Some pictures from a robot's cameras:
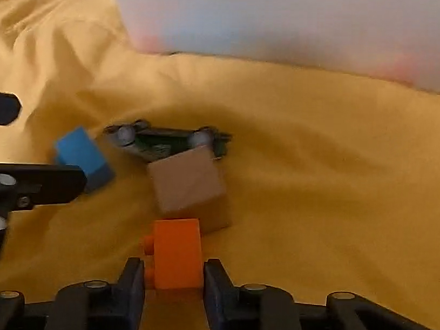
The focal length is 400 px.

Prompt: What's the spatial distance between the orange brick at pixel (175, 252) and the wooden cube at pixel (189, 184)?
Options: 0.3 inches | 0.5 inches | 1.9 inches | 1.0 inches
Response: 1.9 inches

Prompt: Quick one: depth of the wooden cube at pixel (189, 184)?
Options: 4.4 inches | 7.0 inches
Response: 7.0 inches

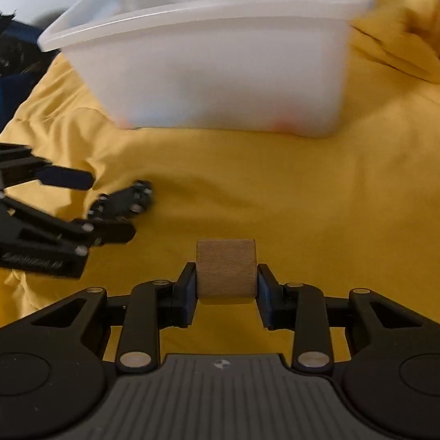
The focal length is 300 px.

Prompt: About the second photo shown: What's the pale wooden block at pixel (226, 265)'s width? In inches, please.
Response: 1.0 inches

